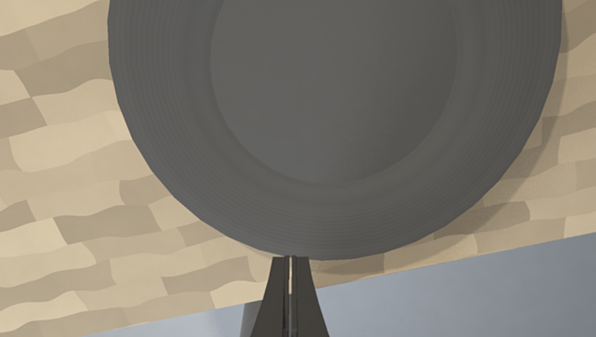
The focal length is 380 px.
**Is the plate @ 331,111 less than 400mm from the camera? Return a boolean.**
True

**I'd like the distance from the camera to the spot at pixel 326,45. (in millimeters)**
234mm

**Quick one: the spot at pixel 422,24 or the spot at pixel 330,298, which is farther out from the camera?**
The spot at pixel 330,298

**Who's farther from the camera here, the spot at pixel 320,302 or the spot at pixel 402,55?**
The spot at pixel 320,302

